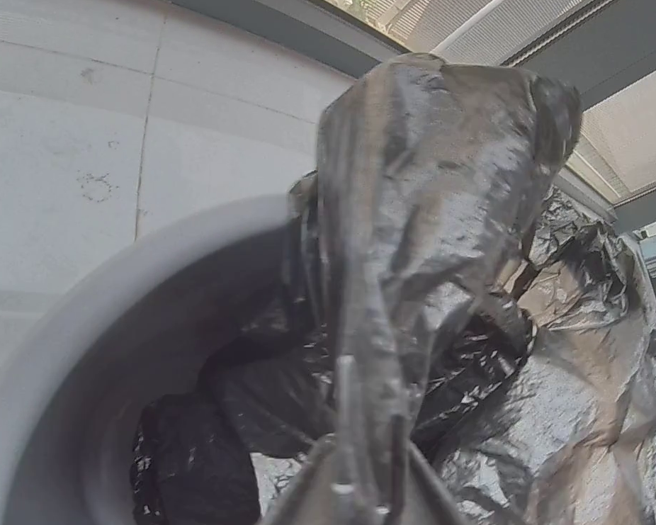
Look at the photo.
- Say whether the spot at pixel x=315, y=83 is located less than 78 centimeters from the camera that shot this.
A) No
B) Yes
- B) Yes
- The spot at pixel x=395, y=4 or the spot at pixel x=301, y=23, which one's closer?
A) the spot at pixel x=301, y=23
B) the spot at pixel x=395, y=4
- A) the spot at pixel x=301, y=23
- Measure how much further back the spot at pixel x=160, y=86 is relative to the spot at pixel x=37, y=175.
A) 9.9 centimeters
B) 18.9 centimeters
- A) 9.9 centimeters
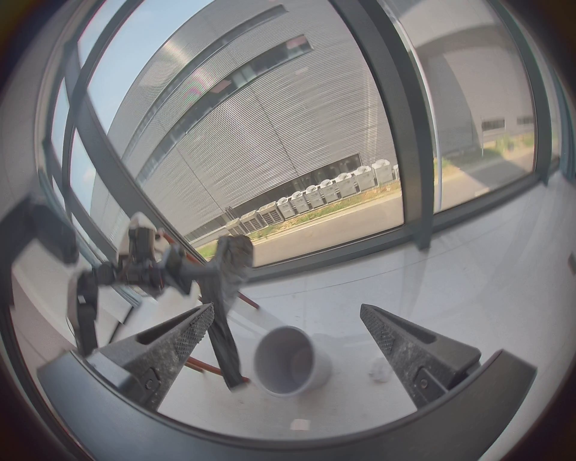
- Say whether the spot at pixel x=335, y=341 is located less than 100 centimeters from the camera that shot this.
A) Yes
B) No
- A) Yes
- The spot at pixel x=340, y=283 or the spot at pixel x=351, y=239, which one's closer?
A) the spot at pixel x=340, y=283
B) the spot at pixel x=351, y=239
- A) the spot at pixel x=340, y=283
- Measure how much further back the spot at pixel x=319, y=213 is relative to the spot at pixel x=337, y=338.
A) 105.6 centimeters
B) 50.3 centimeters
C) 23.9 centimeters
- C) 23.9 centimeters
